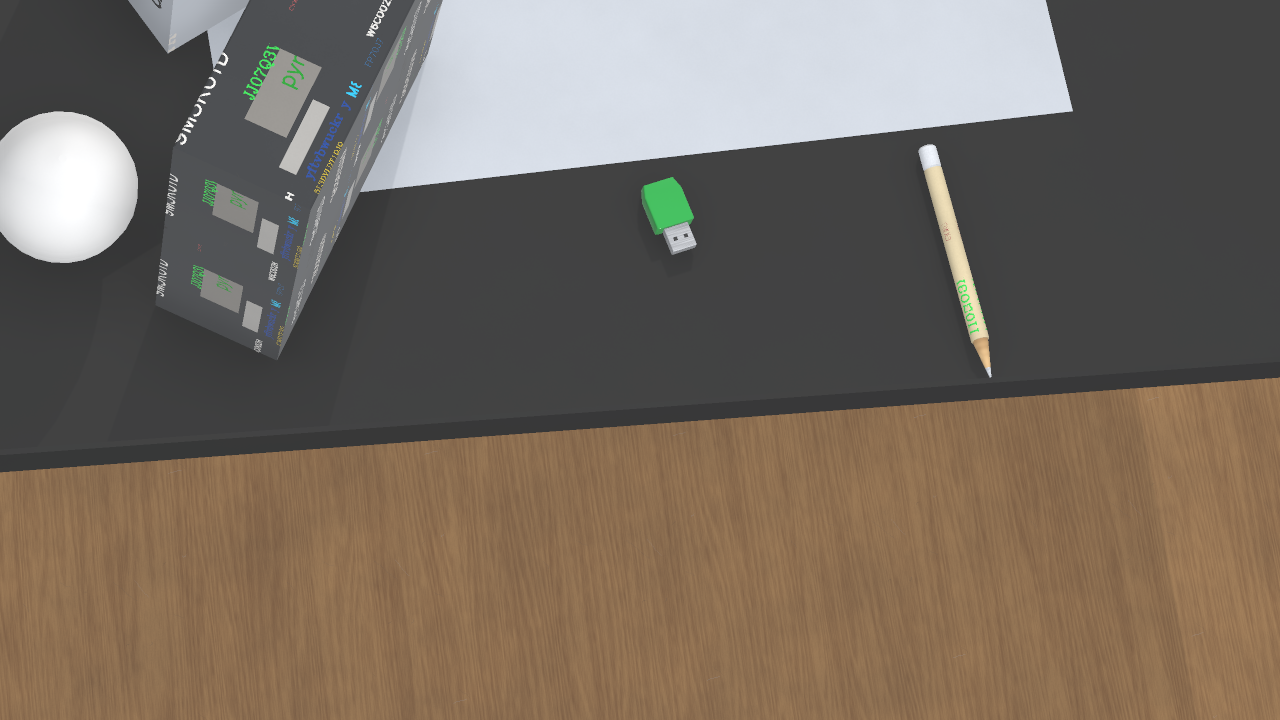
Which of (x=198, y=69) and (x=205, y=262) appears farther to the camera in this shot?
(x=198, y=69)

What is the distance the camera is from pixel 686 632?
233.7cm

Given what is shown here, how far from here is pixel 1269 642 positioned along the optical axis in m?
2.412

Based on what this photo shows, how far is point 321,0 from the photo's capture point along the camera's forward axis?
1355 mm

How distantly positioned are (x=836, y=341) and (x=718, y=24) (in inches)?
6.55

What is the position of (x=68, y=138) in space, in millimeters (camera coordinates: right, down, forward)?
(-248, -96, 1446)

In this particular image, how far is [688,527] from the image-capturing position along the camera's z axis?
7.753ft

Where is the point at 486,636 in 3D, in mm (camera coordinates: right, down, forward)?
(-106, 192, 2311)

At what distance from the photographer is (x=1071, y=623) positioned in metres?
2.390

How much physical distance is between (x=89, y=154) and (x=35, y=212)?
0.112ft

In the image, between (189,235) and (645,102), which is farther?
(645,102)

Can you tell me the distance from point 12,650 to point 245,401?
819 millimetres

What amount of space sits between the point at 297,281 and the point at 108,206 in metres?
0.099

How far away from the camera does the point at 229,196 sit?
134.7 cm

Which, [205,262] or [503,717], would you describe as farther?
[503,717]

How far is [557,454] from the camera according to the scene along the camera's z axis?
236.4 centimetres

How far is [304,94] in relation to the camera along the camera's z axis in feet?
4.398
